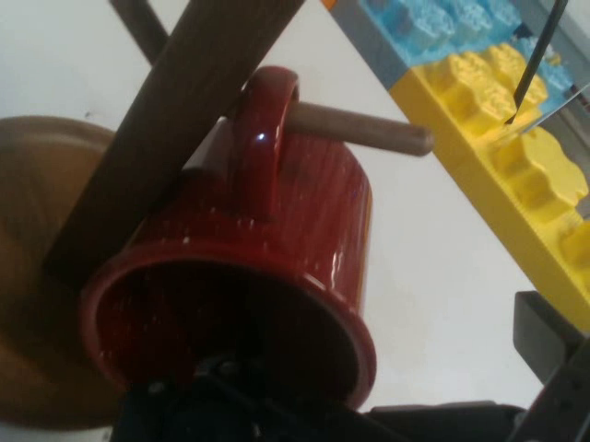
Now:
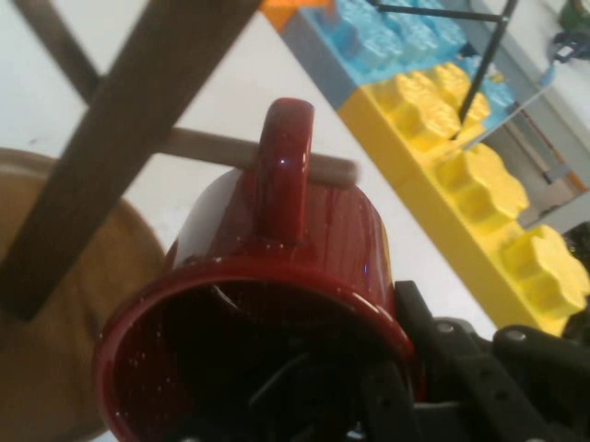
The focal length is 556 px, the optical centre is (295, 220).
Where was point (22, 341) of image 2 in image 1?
[78, 311]
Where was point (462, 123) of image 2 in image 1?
[518, 106]
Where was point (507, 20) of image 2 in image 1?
[565, 0]
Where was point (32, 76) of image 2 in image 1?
[87, 49]
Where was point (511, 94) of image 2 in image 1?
[569, 77]
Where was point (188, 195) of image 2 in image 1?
hidden
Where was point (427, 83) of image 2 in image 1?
[481, 64]
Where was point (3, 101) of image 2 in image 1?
[58, 73]
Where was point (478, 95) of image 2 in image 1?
[536, 77]
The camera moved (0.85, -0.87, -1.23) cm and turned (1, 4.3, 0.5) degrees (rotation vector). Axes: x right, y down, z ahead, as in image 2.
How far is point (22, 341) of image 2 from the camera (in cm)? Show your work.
In image 1: (78, 311)
Lens distortion: small
With the camera's turn undone = (78, 311) rotated by (-1, -4.3, -0.5) degrees = (28, 326)
Parallax in y = 326 - 341 = -15 px
Pixels from centre = 326 - 220 = 106 px
Depth = (focal length × move down - pixels from centre × move ahead) / parallax = (556 × (-0.87) - 106 × (-1.23)) / (-15) = (-483.72 - (-130.38)) / (-15) = -353.34 / (-15) = 23.6 cm
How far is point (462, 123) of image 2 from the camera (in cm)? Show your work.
In image 1: (518, 106)
Lens distortion: small
With the camera's turn undone = (518, 106) rotated by (-1, -4.3, -0.5) degrees = (469, 117)
Parallax in x = 469 - 462 = 7 px, too small to triangulate
Estimated depth ≈ 100.0 cm
